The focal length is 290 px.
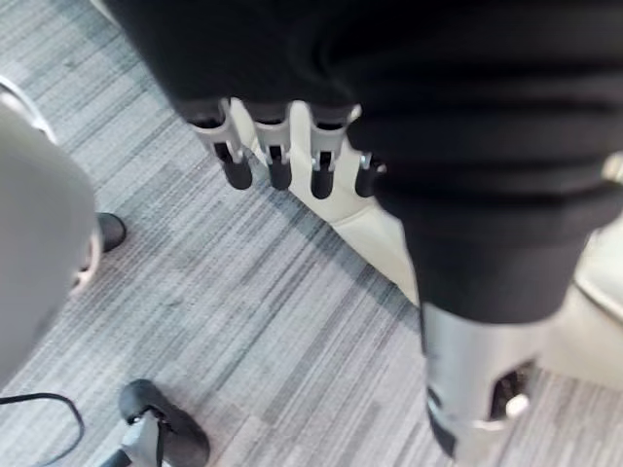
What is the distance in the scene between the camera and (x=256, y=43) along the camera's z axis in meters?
0.065

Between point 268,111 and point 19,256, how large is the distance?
0.148 m

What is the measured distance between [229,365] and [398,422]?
0.367 m

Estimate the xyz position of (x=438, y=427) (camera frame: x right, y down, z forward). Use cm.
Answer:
(4.2, 6.5, 10.4)

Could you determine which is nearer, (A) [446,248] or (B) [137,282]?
(A) [446,248]

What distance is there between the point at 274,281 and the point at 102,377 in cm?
32.0

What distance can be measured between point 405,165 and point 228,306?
52.9 centimetres

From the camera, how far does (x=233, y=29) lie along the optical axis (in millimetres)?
63

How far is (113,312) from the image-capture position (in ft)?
1.645

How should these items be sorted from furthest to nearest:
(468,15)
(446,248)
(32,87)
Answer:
1. (32,87)
2. (446,248)
3. (468,15)

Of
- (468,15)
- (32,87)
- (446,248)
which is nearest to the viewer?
(468,15)

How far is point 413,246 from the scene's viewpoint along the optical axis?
77mm

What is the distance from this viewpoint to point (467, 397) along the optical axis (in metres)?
0.088

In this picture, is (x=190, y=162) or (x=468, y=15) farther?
(x=190, y=162)

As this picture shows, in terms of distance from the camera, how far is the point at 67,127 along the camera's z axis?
504 mm

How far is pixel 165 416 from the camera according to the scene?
47.9 cm

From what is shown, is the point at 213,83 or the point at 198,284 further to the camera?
the point at 198,284

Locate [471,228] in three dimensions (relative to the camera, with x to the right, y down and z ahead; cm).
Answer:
(3.2, -0.3, 6.3)

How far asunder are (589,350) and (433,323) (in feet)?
1.274

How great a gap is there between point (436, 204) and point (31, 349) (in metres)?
0.243

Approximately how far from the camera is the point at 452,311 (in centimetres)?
7.7

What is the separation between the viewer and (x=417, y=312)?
640 millimetres

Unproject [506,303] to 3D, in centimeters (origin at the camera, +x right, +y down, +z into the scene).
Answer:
(4.4, 1.4, 7.0)
